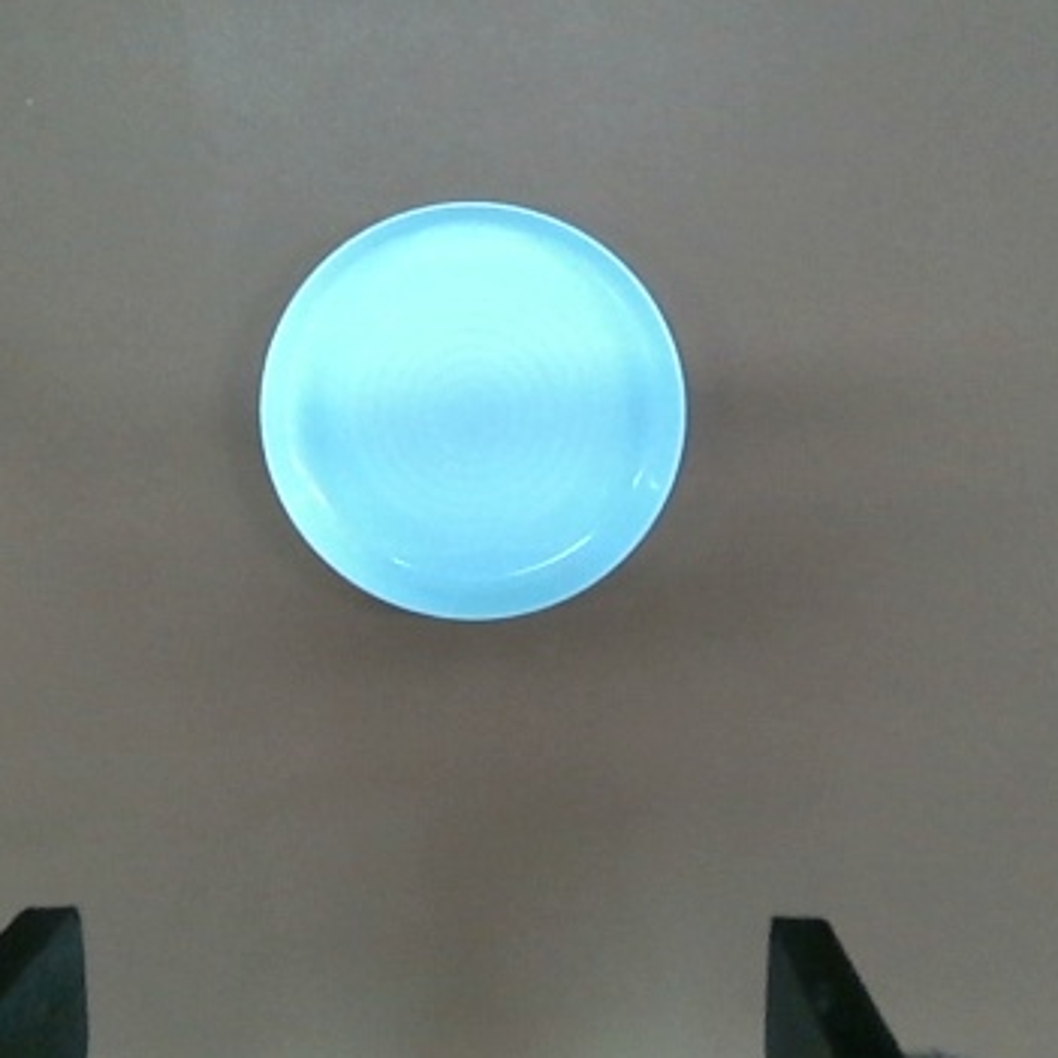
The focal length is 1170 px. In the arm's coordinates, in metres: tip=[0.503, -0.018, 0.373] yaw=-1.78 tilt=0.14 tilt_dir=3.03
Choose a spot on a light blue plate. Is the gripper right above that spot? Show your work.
Light blue plate: at (468, 396)
Going straight down, the gripper lands at: (469, 445)
Offset right in the picture ≈ 0.000 m
Offset up in the picture ≈ 0.023 m
Picture right, in the arm's axes = (cos(yaw), sin(yaw)) = (cos(-1.78), sin(-1.78)) = (-0.208, -0.978)
Picture up, in the arm's axes = (-sin(yaw), cos(yaw)) = (0.978, -0.208)
Move = offset right · picture right + offset up · picture up = 0.000 · (-0.208, -0.978) + 0.023 · (0.978, -0.208) = (0.022, -0.005) m
New position = tip + move = (0.503, -0.018) + (0.022, -0.005) = (0.525, -0.023) m
Distance to move = √(0.022² + (-0.005)²) = 0.023 m
Lined up (within 0.02 m)? 0.023 ≥ 0.02, so no
